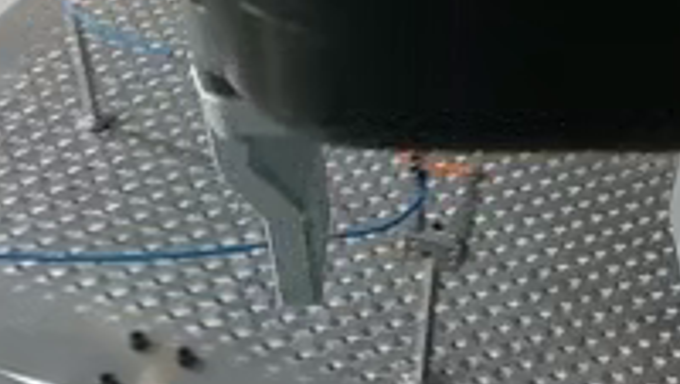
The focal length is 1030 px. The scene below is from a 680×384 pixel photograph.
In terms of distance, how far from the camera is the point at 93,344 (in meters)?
0.592

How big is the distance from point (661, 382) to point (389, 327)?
0.521 ft

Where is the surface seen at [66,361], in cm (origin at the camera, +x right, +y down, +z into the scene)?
(-15.0, 9.4, 58.3)

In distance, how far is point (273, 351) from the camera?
58.9cm

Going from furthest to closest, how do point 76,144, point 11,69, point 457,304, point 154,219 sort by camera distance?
point 11,69 > point 76,144 > point 154,219 > point 457,304

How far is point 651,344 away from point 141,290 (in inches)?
11.87

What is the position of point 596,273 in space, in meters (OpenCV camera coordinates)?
(0.159, 0.051, 0.629)

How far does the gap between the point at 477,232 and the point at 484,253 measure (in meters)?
0.017

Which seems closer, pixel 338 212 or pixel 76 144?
pixel 338 212

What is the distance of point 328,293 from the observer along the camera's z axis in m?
0.618

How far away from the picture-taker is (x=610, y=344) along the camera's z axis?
0.590 meters

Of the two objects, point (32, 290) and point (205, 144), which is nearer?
point (32, 290)

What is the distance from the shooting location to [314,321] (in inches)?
23.79

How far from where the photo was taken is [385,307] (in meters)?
0.612

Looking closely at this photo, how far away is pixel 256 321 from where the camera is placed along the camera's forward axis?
605 mm

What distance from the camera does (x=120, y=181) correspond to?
2.255 ft

